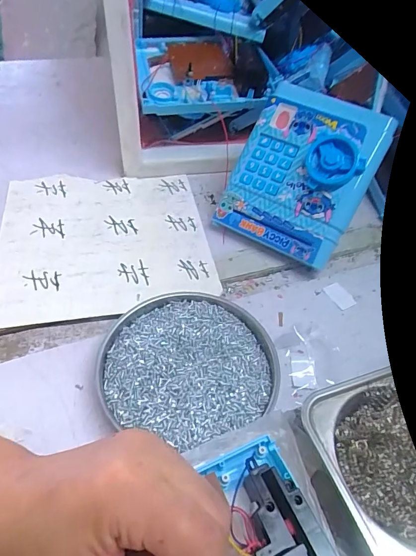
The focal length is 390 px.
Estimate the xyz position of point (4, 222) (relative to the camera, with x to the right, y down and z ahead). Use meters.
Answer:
(-0.218, -0.059, 0.416)

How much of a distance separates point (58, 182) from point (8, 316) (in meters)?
0.20

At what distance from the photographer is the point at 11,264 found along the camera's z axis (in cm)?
37.6

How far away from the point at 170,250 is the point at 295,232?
0.424ft

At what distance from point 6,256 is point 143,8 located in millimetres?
353

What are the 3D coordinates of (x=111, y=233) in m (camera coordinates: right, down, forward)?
(-0.104, -0.048, 0.417)

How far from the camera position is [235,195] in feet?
1.35

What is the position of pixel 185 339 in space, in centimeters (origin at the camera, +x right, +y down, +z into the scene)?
(-1.8, 5.1, 31.8)

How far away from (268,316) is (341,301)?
7.7 cm

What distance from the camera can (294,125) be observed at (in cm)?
39.9

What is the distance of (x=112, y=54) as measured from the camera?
40.1cm

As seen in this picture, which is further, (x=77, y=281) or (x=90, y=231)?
(x=90, y=231)

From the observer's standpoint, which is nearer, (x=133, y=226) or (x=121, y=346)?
(x=121, y=346)

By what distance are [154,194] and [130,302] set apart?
17.0 centimetres

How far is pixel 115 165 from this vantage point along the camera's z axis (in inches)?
19.97

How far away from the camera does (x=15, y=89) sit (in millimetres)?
625

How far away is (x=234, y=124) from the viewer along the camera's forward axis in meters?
0.53

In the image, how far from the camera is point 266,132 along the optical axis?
16.01 inches

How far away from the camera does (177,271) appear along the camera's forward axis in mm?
386

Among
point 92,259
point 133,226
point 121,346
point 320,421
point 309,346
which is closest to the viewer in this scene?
point 320,421

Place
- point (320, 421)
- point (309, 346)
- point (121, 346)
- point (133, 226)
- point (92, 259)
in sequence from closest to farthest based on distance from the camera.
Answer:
1. point (320, 421)
2. point (121, 346)
3. point (309, 346)
4. point (92, 259)
5. point (133, 226)

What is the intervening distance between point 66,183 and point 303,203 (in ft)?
0.93

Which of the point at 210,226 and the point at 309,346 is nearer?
the point at 309,346
